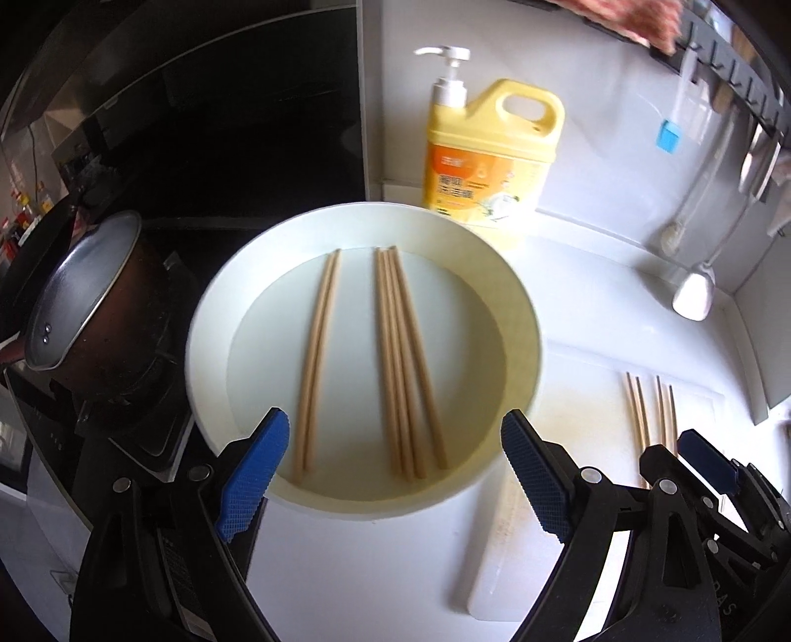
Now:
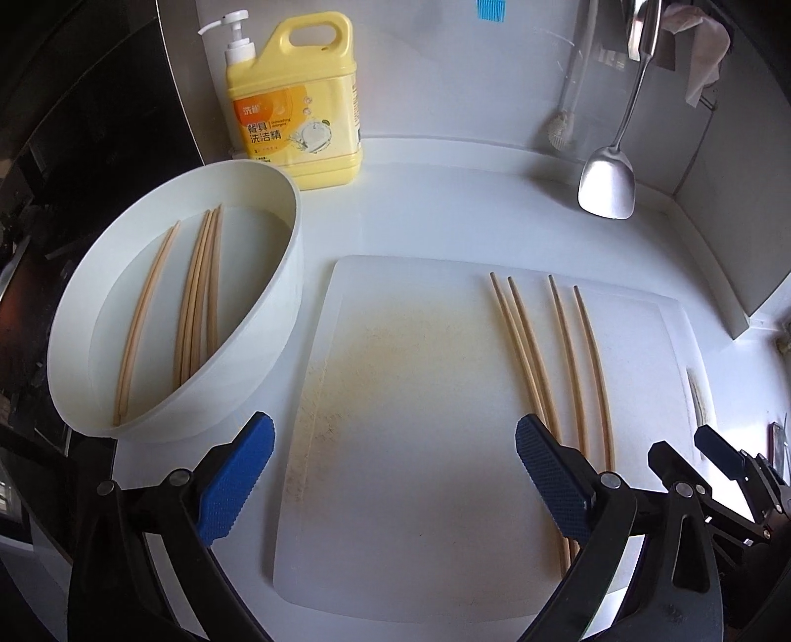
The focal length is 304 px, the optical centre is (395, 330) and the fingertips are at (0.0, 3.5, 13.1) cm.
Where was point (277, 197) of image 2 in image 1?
[474, 265]
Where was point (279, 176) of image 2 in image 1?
[489, 248]
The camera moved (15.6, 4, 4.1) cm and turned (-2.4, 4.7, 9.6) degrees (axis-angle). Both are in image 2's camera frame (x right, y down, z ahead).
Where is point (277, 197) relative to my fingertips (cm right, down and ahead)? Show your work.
Same point in image 1: (474, 265)
Lens distortion: too large to triangulate
Depth by eye ≈ 25.5 cm
Right of the camera ≈ -11.3 cm
Down from the camera ≈ -12.7 cm
Offset = (right, down, depth) − fingertips = (-11.3, -12.7, 25.5) − (0.0, 3.5, 13.1) = (-11.3, -16.2, 12.4) cm
If I closed now, would that point be between the fingertips? no
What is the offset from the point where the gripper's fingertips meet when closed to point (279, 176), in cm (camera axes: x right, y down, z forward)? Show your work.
Same point in image 1: (489, 248)
Lens distortion: too large to triangulate
Depth by eye ≈ 22.7 cm
Right of the camera ≈ -10.2 cm
Down from the camera ≈ -13.5 cm
Offset = (right, down, depth) − fingertips = (-10.2, -13.5, 22.7) − (0.0, 3.5, 13.1) = (-10.2, -17.0, 9.6) cm
If I closed now, would that point be between the fingertips? no
